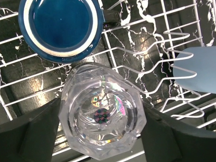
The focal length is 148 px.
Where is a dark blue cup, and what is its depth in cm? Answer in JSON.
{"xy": [61, 24], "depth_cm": 14.5}
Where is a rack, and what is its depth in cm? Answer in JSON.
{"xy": [13, 82], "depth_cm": 24.2}
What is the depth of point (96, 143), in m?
0.11
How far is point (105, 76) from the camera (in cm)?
11.2
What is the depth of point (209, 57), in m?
0.20
